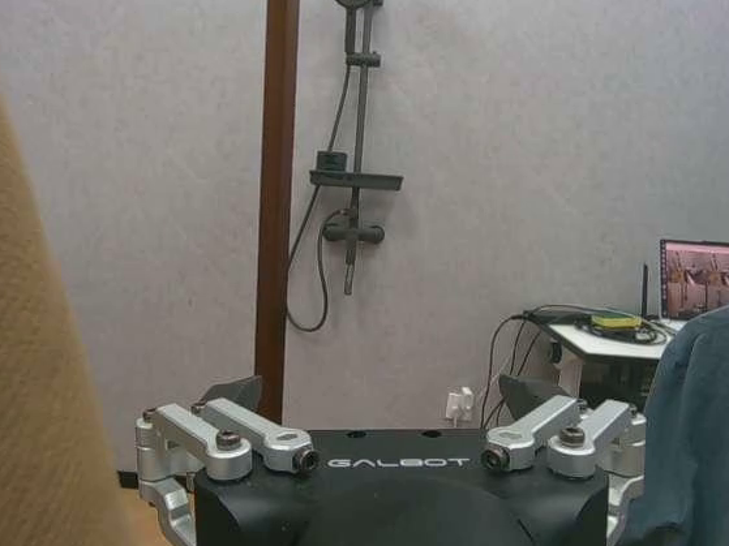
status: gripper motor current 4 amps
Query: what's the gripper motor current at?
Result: the gripper motor current is 4 amps.
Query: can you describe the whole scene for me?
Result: a black and silver gripper is at the bottom, facing a pale wall with a dark shower fixture and a brown post next to it. on the right there's a white table with cables and a screen, plus some blue-grey fabric in front. a blurry tan surface fills the left edge.
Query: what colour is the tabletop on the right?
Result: the tabletop is white.
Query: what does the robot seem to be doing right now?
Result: it's not holding anything, so it seems to be just facing the wall with the shower fixture.
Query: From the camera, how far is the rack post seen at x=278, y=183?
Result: About 0.81 m
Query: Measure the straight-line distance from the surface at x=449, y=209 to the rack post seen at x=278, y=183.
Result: About 0.94 m
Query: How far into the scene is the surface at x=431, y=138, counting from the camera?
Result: About 1.63 m
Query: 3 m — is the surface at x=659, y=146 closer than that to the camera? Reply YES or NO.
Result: YES
